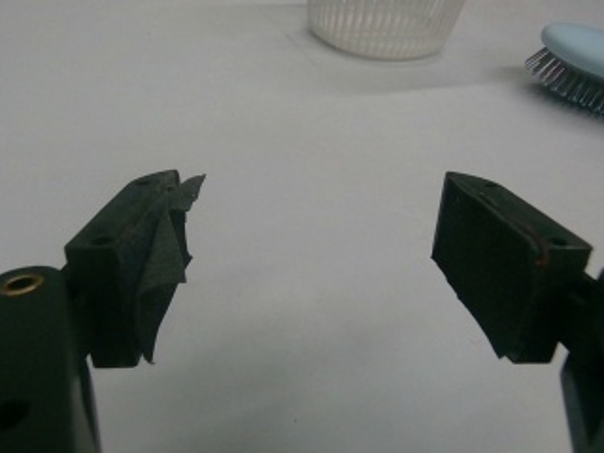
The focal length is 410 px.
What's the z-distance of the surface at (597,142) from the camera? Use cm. 29cm, roughly.
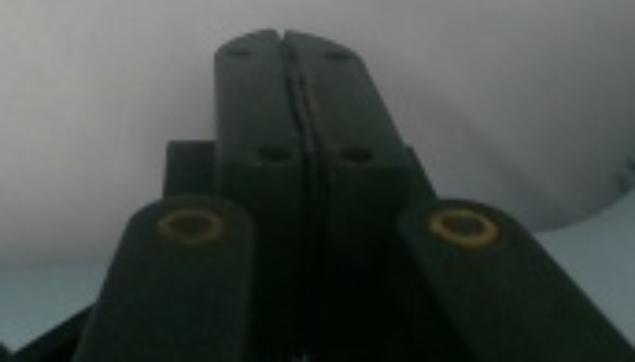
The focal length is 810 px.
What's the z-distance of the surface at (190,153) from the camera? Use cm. 9cm, roughly.
